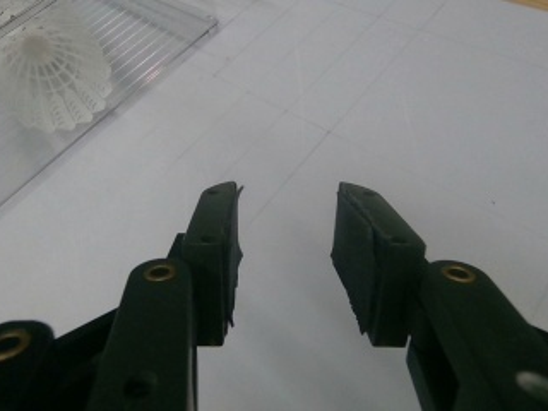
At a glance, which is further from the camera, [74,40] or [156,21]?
[156,21]

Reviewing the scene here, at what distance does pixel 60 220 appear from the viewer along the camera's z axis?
20.0cm

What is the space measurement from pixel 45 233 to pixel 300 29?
8.19 inches

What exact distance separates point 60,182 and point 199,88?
103 mm

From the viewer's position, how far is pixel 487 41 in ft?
0.76

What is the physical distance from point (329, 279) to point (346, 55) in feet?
0.49

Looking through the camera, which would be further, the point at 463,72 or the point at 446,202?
the point at 463,72

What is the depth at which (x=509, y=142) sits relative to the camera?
0.19m

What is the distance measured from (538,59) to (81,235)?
27.6cm

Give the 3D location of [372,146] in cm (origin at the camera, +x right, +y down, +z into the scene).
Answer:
(5.3, -3.2, 20.2)

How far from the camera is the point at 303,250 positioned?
17.6 cm

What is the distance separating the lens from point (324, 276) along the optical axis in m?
0.17

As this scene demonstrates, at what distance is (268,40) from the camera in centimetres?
25.7

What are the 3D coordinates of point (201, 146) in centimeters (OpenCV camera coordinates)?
(-4.3, -3.4, 21.6)

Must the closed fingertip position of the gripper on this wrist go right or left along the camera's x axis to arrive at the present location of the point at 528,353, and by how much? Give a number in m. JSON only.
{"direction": "right", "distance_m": 0.032}

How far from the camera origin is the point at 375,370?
0.15 meters

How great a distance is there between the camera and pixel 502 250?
16.6 centimetres

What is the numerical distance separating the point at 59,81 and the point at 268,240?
0.609 feet

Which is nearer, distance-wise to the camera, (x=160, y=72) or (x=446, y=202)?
(x=446, y=202)

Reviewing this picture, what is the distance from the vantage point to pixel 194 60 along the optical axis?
0.838ft

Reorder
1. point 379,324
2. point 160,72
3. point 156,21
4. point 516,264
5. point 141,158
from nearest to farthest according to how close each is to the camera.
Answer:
point 379,324 < point 516,264 < point 141,158 < point 160,72 < point 156,21

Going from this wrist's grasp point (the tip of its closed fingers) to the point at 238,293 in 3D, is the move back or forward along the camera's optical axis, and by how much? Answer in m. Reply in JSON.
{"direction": "forward", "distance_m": 0.056}

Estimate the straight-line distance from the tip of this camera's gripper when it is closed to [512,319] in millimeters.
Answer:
64

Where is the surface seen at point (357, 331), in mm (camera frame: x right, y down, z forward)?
(34, 52, 155)

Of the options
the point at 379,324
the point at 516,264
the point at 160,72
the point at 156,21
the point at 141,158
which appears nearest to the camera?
the point at 379,324

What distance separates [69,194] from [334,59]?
18.2 centimetres

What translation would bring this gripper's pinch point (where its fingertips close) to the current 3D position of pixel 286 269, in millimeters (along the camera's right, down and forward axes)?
(2, 23, 59)
